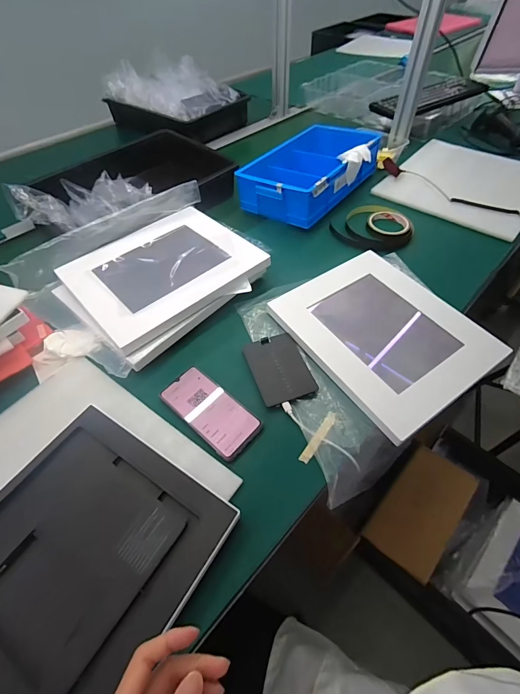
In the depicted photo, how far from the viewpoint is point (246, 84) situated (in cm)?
125.0

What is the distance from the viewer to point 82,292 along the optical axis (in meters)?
0.57

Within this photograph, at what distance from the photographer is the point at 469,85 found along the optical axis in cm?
102.9

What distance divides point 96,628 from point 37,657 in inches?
2.08

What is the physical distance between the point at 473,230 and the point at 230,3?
1066 millimetres

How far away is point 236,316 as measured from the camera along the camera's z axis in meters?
0.59

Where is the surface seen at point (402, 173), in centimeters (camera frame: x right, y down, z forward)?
(36.0, -43.8, 85.8)

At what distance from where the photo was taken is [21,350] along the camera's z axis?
0.53 m

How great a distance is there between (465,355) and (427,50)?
72.7 centimetres

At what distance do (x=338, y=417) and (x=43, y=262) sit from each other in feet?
1.86

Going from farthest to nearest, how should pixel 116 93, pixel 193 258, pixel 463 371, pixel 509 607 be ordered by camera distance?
pixel 116 93
pixel 509 607
pixel 193 258
pixel 463 371

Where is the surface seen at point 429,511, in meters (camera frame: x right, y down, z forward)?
(0.379, 0.366, 0.758)

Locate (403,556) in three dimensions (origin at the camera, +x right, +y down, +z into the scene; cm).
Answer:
(30.8, 44.7, 72.6)

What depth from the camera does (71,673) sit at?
30.3 centimetres

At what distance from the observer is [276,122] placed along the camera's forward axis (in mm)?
1128

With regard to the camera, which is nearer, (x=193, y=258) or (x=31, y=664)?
(x=31, y=664)

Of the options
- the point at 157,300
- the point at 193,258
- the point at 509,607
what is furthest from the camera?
the point at 509,607

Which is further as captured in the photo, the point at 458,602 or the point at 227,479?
the point at 458,602

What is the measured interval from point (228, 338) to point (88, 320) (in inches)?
9.01

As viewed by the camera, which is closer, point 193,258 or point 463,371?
point 463,371

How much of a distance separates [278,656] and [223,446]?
31.8 cm

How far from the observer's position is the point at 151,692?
0.838 feet

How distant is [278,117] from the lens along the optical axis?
44.26 inches
